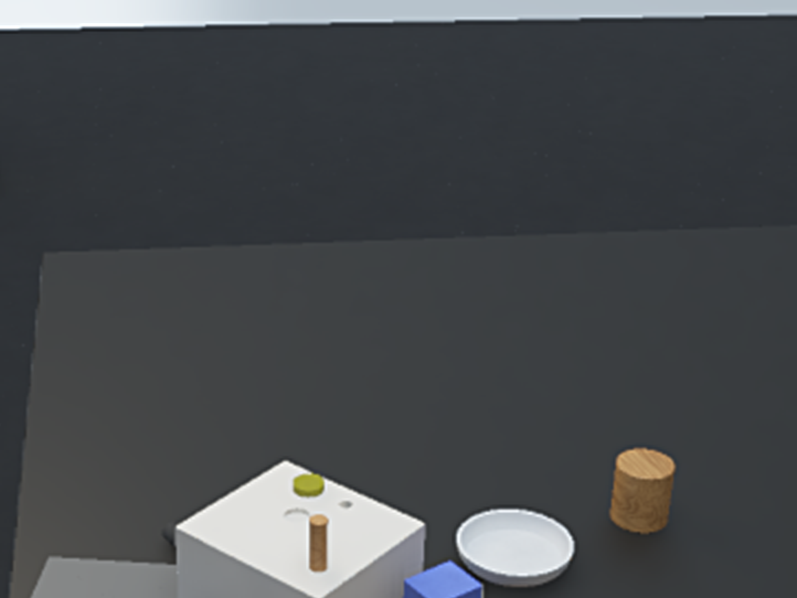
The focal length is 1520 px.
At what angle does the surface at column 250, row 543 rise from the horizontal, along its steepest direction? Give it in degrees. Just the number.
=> 0
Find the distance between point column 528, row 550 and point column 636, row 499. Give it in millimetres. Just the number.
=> 93
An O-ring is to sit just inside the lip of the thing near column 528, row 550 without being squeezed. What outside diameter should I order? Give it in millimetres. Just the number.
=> 82
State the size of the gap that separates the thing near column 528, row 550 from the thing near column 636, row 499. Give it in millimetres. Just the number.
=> 54
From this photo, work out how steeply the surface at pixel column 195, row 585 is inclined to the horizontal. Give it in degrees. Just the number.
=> 90
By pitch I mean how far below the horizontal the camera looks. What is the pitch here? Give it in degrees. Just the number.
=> 25
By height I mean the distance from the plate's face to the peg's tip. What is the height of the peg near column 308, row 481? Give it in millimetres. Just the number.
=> 6
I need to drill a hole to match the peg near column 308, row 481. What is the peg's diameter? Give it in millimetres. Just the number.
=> 23
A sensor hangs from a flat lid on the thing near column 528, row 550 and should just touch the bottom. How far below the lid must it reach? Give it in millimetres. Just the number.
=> 13
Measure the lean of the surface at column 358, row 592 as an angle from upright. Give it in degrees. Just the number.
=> 0
